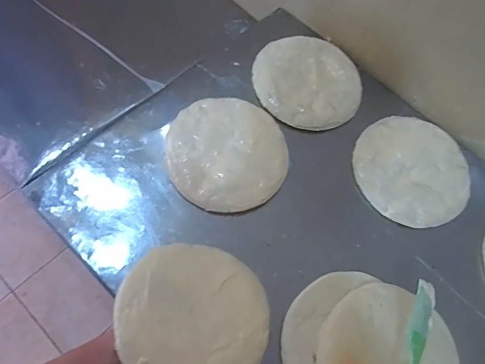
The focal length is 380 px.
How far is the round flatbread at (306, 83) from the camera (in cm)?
70.7
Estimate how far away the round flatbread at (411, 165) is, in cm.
65.3
